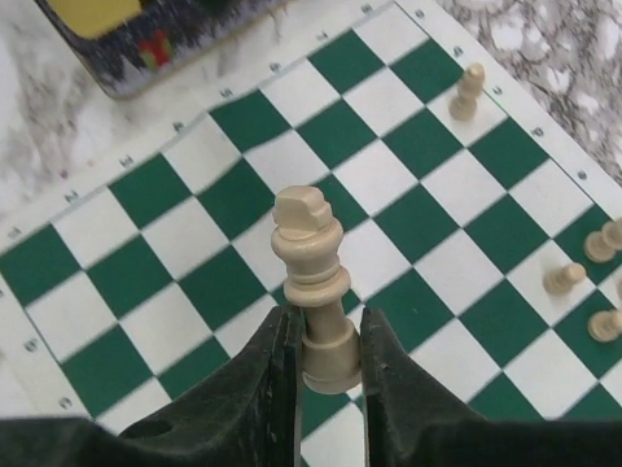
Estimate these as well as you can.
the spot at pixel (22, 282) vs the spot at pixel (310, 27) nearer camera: spot at pixel (22, 282)
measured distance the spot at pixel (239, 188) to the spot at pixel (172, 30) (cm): 9.9
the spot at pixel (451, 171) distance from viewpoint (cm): 33.2
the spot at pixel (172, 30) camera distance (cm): 33.6
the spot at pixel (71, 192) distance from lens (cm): 33.9
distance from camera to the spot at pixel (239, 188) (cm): 33.3
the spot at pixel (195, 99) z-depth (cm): 35.2
